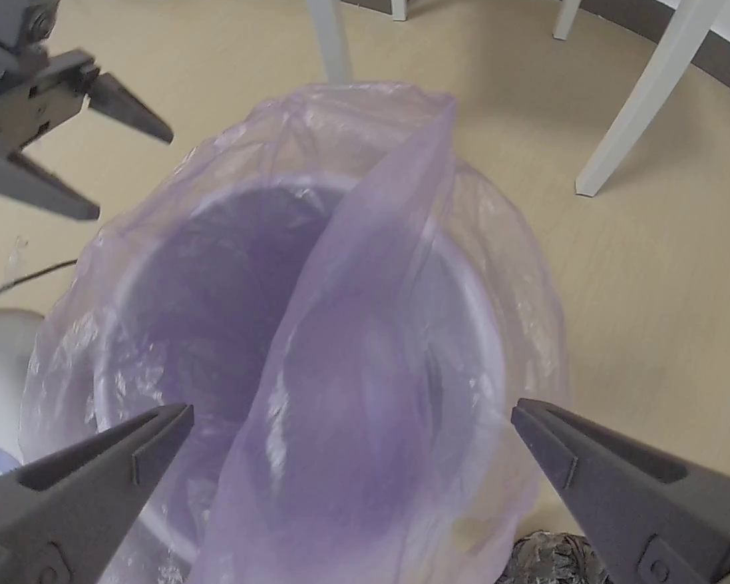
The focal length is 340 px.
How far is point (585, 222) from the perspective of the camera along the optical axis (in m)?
0.413

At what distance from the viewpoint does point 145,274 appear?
19.6 centimetres

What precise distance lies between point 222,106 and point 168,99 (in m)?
0.159

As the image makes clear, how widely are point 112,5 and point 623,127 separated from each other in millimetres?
1594

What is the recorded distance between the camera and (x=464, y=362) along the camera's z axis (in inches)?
6.79

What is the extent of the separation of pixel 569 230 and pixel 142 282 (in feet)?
1.549

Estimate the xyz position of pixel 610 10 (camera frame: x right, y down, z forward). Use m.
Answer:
(0.545, -0.574, 0.495)

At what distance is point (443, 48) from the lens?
53.0cm

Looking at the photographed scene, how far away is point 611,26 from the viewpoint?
1.674ft

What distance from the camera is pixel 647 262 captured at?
0.387 meters

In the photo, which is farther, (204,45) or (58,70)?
(204,45)

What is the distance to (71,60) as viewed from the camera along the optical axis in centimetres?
14.2

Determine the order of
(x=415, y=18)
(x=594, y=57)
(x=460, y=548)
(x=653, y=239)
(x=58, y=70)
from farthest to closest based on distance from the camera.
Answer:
(x=415, y=18) > (x=594, y=57) > (x=653, y=239) > (x=460, y=548) > (x=58, y=70)

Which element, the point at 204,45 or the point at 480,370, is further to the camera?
the point at 204,45

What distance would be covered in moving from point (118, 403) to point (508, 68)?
685mm

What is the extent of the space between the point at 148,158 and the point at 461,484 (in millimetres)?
678

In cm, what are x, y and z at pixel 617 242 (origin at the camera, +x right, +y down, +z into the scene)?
(33.8, -5.6, 40.1)

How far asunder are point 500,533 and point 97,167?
0.883 m

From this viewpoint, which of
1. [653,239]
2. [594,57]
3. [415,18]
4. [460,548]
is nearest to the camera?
[460,548]

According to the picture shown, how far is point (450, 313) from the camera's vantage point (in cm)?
18.0

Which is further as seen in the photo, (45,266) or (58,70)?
(45,266)

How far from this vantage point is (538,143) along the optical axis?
0.453 meters

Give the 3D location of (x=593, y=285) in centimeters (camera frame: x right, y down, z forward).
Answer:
(28.6, -0.1, 39.1)
